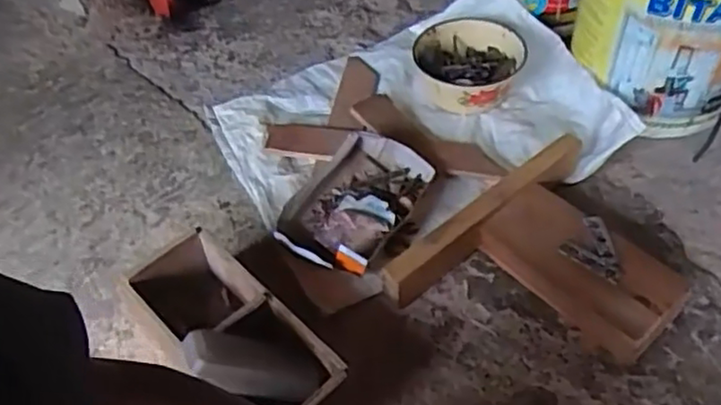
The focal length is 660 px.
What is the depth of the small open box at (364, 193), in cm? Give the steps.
Endpoints: (406, 146), (306, 260)
Real size ≈ 22.1 cm
Apparent size = √((406 - 306)² + (260 - 146)²) = 152 px
Depth = focal length · real size / apparent size = 660 · 22.1 / 152 = 96.0 cm
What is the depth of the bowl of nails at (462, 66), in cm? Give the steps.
Endpoints: (411, 54), (527, 54)
Real size ≈ 19.7 cm
Apparent size = 527 - 411 = 116 px
Depth = focal length · real size / apparent size = 660 · 19.7 / 116 = 112.1 cm
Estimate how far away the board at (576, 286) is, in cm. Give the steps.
Endpoints: (508, 201), (661, 332)
Real size ≈ 26.5 cm
Apparent size = √((661 - 508)² + (332 - 201)²) = 201 px
Depth = focal length · real size / apparent size = 660 · 26.5 / 201 = 87.0 cm
